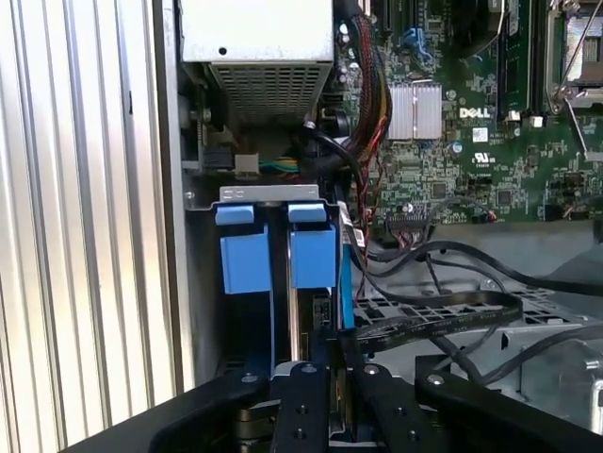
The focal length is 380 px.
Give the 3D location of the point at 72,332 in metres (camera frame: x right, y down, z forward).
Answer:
(-0.191, 0.084, 0.308)

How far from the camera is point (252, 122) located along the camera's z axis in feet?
0.89

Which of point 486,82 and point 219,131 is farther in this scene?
point 486,82

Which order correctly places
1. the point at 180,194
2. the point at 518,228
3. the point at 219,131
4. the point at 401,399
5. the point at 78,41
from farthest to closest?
1. the point at 518,228
2. the point at 78,41
3. the point at 219,131
4. the point at 180,194
5. the point at 401,399

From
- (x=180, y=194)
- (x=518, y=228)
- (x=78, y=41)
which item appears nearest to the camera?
(x=180, y=194)

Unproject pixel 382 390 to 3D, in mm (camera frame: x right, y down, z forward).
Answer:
(21, 40, 95)

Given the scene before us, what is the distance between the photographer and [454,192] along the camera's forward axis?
0.31 m

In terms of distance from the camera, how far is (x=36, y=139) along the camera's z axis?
29.5cm

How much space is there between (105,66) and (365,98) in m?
0.21

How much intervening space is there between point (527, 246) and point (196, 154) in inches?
12.20

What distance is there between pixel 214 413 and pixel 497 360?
221 millimetres

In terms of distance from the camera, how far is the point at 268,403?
9.8 centimetres

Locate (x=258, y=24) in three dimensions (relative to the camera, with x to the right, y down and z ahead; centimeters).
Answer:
(-1.7, -8.4, 15.1)

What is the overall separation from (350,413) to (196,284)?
9.5 centimetres

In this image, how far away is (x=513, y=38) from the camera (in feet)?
0.96

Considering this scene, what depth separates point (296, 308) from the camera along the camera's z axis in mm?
178

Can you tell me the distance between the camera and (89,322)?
0.31 meters

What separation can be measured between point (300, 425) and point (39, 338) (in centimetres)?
31.6

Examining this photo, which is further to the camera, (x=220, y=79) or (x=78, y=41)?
(x=78, y=41)

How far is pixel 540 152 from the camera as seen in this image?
0.32 m

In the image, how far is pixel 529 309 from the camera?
278mm

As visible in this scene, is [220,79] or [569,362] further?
[569,362]

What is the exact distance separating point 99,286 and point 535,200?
38.2cm
